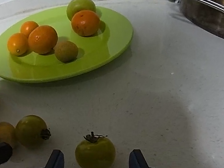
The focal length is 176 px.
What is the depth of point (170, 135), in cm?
15.0
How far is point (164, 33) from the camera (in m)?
0.27
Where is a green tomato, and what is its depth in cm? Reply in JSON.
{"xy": [95, 151], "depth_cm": 12.0}
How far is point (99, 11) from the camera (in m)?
0.29
